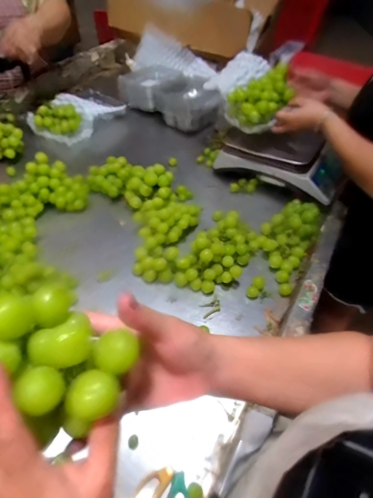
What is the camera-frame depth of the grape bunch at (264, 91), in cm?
78.8
